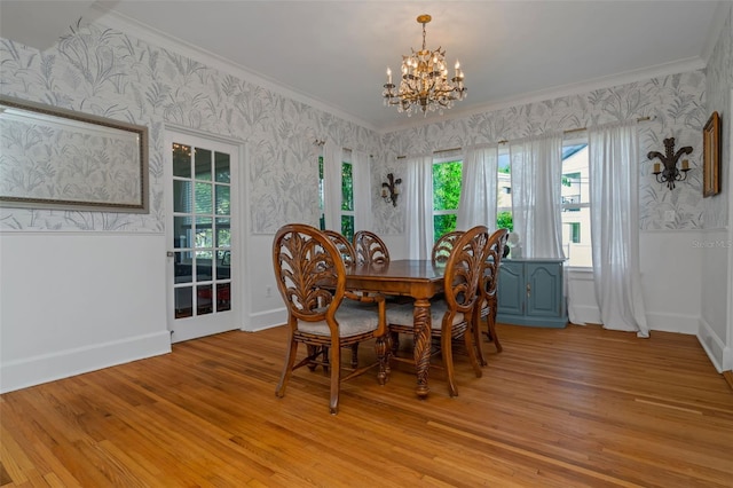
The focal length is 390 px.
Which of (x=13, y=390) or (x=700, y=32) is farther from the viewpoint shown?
(x=700, y=32)

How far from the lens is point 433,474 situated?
1.50 metres

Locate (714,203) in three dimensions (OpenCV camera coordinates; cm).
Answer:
(291, -34, 323)

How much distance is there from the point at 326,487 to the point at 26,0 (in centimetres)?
293

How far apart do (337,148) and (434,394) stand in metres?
3.60

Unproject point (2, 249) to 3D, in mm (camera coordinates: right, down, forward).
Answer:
(-2312, 33, 2449)

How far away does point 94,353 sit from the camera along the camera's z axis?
9.26 feet

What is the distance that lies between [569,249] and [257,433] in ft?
13.1

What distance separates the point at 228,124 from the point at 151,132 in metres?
0.80

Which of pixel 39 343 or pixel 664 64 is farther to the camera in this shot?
pixel 664 64

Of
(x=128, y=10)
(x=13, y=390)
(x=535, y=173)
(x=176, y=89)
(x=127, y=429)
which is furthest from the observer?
(x=535, y=173)

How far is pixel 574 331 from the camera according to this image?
388 cm

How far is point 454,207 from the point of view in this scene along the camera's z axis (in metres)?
5.35

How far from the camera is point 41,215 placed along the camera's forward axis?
2.62 m

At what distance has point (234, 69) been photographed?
12.6 ft

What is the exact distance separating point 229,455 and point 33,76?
2.79 m

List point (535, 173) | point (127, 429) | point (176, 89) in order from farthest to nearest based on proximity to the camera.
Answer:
point (535, 173), point (176, 89), point (127, 429)

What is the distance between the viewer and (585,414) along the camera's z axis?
2.01 meters

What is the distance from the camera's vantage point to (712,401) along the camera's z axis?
7.05 ft

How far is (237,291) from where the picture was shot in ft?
13.3

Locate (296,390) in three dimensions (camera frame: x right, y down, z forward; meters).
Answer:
(-0.43, 0.90, 2.37)

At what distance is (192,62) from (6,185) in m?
1.81

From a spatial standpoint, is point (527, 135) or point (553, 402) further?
point (527, 135)
